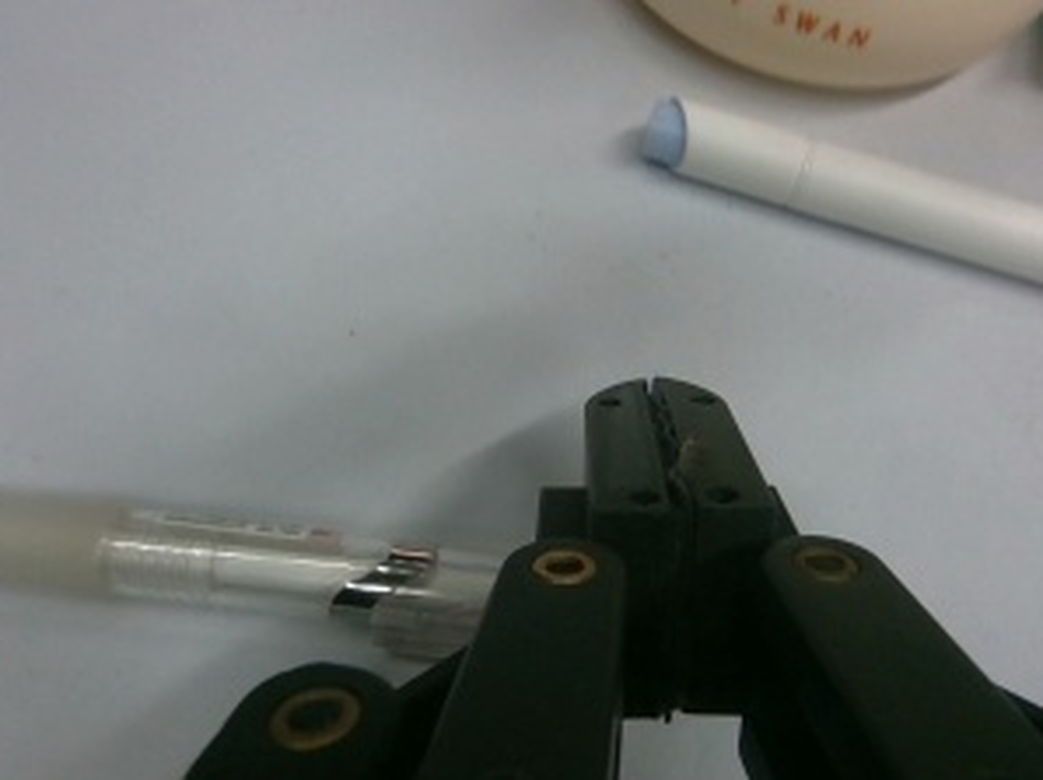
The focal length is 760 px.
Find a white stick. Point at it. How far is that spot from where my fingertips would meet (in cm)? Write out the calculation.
Where the fingertips would meet: pixel (642, 471), depth ≈ 11.4 cm
White stick: pixel (971, 218), depth ≈ 13.4 cm
Ahead = object depth − fingertip depth = 13.4 − 11.4 = 2.0 cm
Right of the fingertips ≈ 6.0 cm
Down from the fingertips ≈ -4.4 cm
Total distance = √(ahead² + right² + down²) = √(2.0² + 6.0² + (-4.4)²) = 7.7 cm
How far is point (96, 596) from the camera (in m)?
0.107
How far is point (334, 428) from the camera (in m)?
0.119
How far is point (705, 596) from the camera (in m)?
0.076
